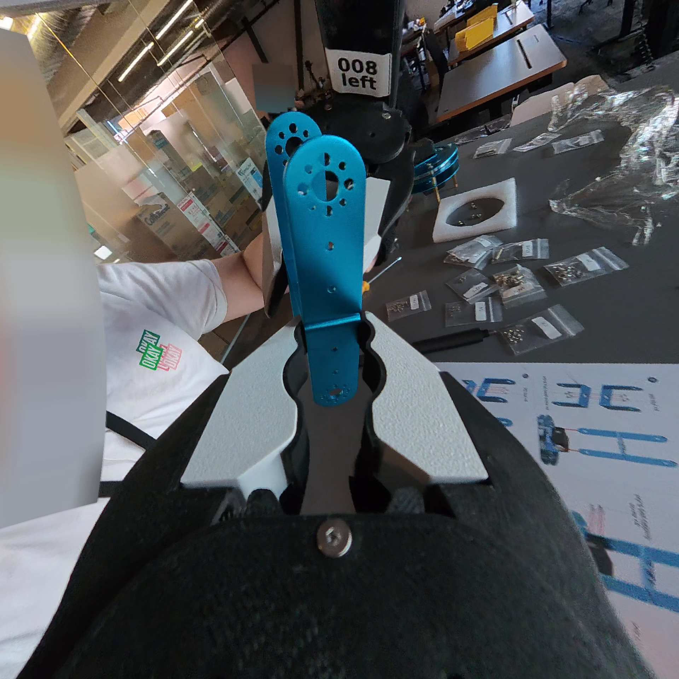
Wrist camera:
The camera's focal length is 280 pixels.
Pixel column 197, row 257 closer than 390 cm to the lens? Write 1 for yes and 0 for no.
1

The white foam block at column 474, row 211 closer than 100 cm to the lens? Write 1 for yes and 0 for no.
1

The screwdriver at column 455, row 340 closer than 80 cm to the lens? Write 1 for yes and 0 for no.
1

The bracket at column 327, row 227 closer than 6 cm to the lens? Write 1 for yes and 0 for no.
0

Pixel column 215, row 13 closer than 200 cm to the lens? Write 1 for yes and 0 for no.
0

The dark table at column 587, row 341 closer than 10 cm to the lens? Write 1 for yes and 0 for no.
0

